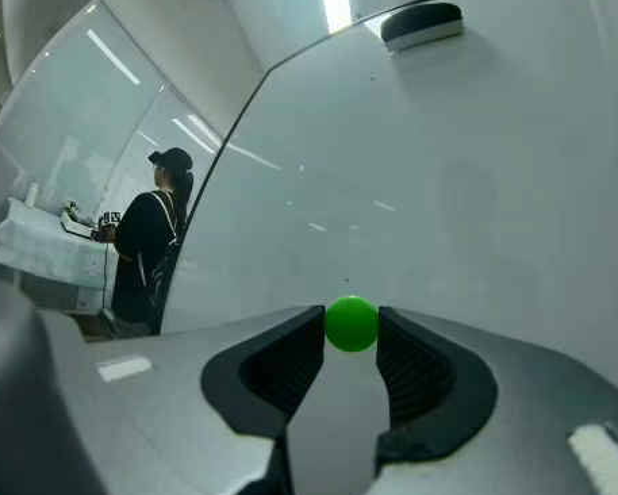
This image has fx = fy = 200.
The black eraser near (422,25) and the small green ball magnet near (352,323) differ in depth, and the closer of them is the small green ball magnet.
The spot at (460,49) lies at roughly 5 in from the camera.
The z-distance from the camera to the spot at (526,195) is 3 in.
